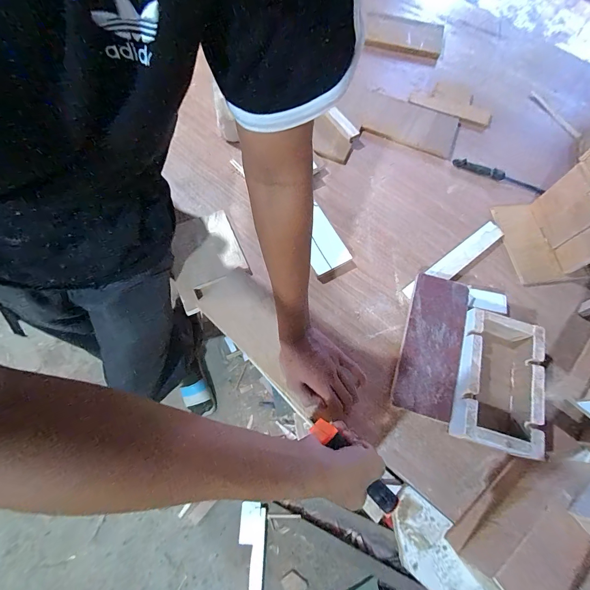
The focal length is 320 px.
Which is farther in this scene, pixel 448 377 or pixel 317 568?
pixel 317 568

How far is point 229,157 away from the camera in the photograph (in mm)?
681

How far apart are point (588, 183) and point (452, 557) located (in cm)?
63.9

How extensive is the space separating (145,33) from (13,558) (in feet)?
4.78

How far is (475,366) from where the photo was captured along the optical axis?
1.619 ft

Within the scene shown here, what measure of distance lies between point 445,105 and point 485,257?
1.355ft

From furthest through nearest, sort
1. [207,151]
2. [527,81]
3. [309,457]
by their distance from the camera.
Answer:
[527,81]
[207,151]
[309,457]

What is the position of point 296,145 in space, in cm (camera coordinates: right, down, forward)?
(0.1, -13.6, 28.8)

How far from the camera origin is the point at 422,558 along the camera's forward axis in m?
0.44

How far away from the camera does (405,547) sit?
44.8 cm

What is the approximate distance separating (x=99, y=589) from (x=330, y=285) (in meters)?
1.18

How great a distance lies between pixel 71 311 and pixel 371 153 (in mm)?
671

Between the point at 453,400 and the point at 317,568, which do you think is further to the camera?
the point at 317,568

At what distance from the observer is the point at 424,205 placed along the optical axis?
0.68m

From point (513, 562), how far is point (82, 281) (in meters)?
0.63

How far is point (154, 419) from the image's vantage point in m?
0.24

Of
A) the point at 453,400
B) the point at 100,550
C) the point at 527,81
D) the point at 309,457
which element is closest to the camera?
the point at 309,457

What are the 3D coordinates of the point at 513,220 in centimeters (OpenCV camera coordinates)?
(45.4, -15.5, 65.8)

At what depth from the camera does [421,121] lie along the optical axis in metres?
0.77

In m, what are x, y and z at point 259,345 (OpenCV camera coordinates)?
(-0.056, 0.081, 0.510)

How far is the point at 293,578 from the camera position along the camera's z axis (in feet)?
3.29

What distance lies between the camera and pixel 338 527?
106.7 centimetres

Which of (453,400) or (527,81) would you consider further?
(527,81)
